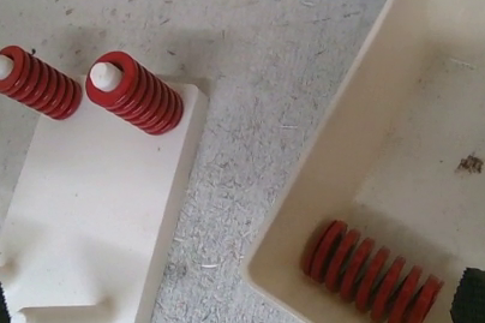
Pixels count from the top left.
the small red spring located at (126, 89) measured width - 2.7 centimeters
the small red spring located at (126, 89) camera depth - 22.8 centimeters
